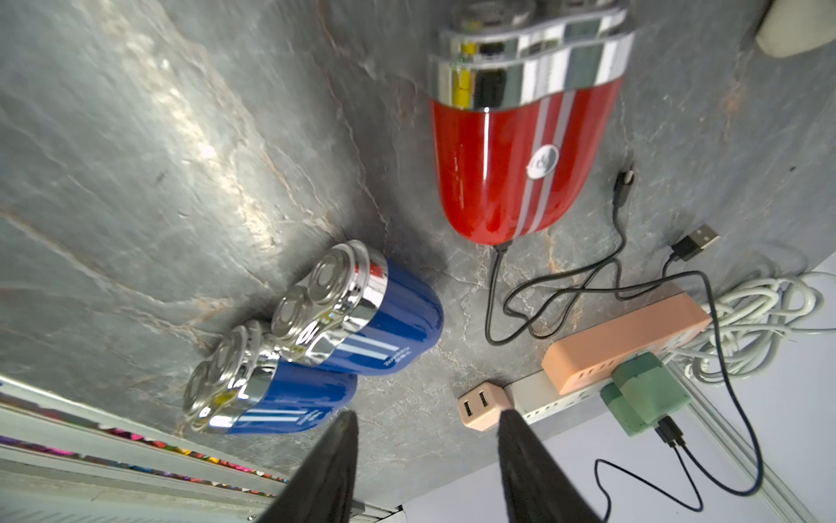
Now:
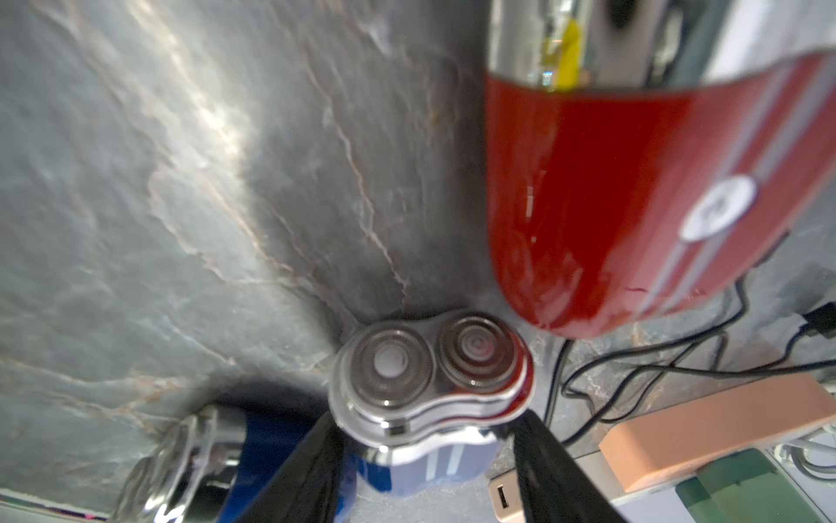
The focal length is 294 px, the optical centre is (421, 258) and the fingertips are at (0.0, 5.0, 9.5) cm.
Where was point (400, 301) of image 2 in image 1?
[383, 236]
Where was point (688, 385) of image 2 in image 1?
[601, 308]
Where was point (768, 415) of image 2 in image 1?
[658, 325]
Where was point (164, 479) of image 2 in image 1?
[231, 362]
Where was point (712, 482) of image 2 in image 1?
[620, 380]
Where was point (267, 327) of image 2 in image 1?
[293, 257]
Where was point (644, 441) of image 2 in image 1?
[570, 352]
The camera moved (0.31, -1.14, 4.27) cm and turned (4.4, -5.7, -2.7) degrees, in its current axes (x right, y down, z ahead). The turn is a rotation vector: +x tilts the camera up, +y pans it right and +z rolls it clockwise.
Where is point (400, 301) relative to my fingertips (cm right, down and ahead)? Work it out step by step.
Match in image 1: (383, 236)
Lens distortion: small, but non-square pixels can throw off triangulation
Depth by eye ≈ 8.9 cm
Right of the camera = (x - centre x) · depth / focal length = (400 - 421) · 8.9 / 294 = -0.6 cm
Down from the camera = (y - centre y) · depth / focal length = (301 - 258) · 8.9 / 294 = 1.3 cm
From the fingertips = (right, down, depth) - fingertips = (-0.6, 1.3, 8.9) - (0.0, 5.0, 9.5) = (-0.6, -3.7, -0.6) cm
Between the fingers? no
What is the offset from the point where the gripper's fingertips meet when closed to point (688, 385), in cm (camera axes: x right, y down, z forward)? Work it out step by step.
Match in image 1: (601, 308)
Lens distortion: small
Without the rotation = (601, 308) rotated by (-4.4, 5.7, 2.7) degrees = (644, 346)
Shift in x = 644 - 688 = -44 px
Pixels from centre = 644 - 421 = 223 px
Depth = (focal length · move right - pixels from centre · move ahead) / shift = (294 · 0.31 - 223 · 4.27) / (-44) = (91.14 - 952.21) / (-44) = -861.07 / (-44) = 19.6 cm
Right of the camera ≈ 17.8 cm
Down from the camera ≈ 8.0 cm
From the fingertips = (right, down, depth) - fingertips = (17.8, 8.0, 19.6) - (0.0, 5.0, 9.5) = (17.8, 3.0, 10.1) cm
Between the fingers? no
